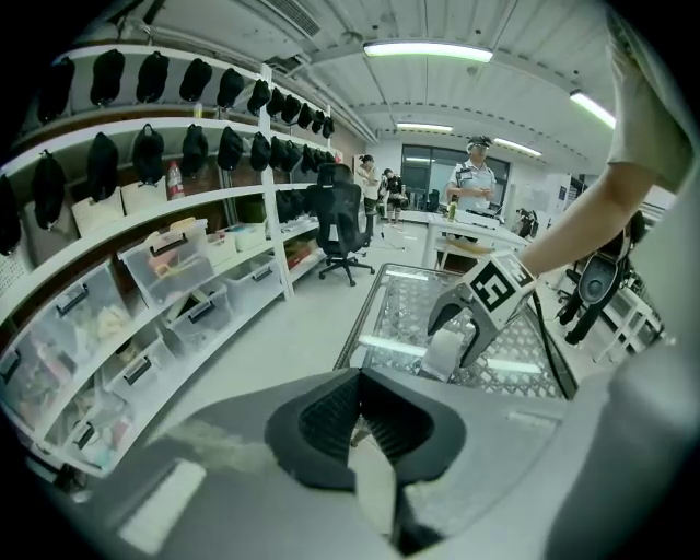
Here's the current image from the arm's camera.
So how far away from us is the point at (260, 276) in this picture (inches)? Close to 43.0 inches.
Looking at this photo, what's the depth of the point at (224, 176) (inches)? Depth: 42.7 inches.
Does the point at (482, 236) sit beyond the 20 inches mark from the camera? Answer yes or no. yes
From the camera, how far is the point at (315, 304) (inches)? Depth: 58.8 inches.
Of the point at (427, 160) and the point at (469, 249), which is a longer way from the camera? The point at (427, 160) is further away.
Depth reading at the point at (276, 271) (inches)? Approximately 51.3 inches.
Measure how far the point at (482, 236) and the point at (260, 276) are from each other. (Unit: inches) roughly 63.1 inches
